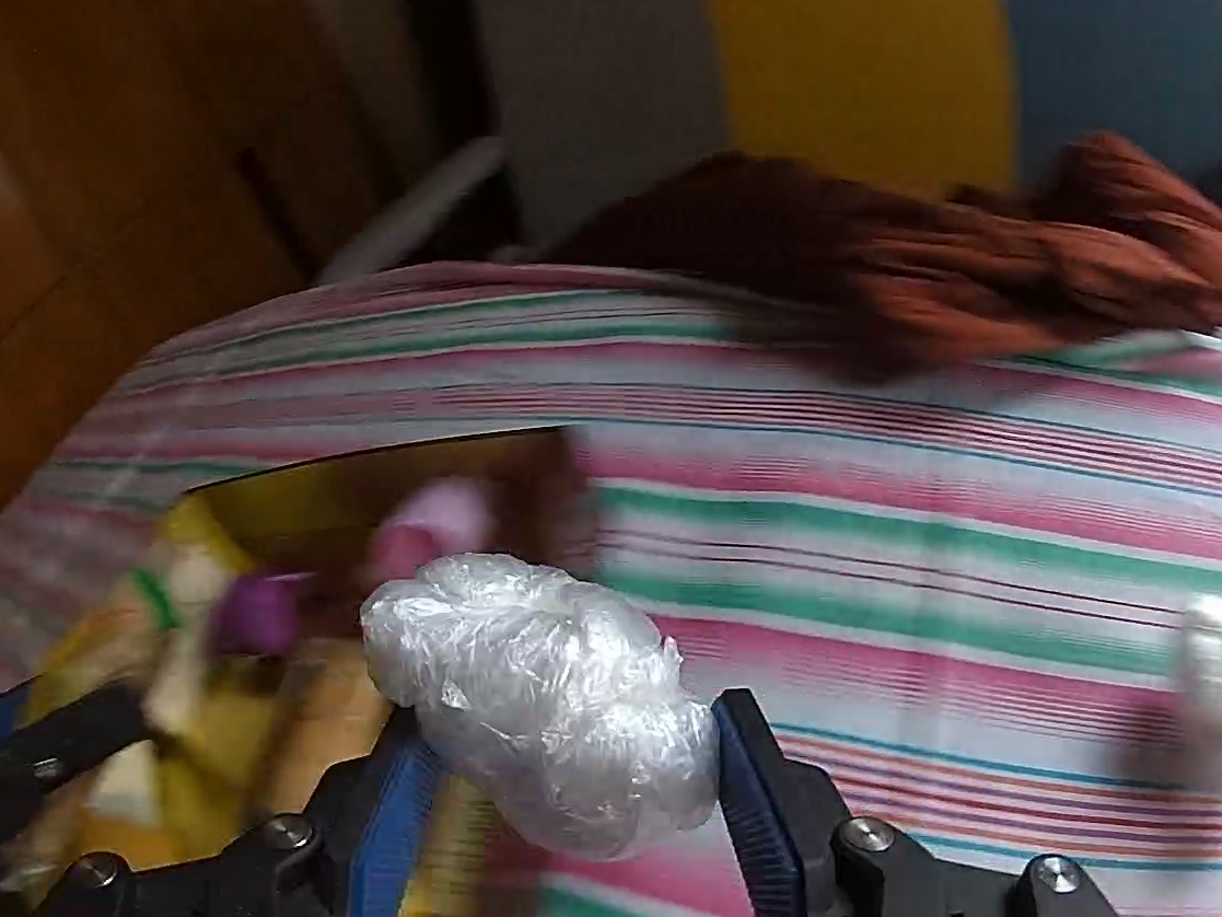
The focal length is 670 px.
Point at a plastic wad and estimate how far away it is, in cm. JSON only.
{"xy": [553, 701], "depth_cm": 9.9}
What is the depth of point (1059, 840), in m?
0.165
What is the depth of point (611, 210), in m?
0.718
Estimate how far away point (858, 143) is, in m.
0.722
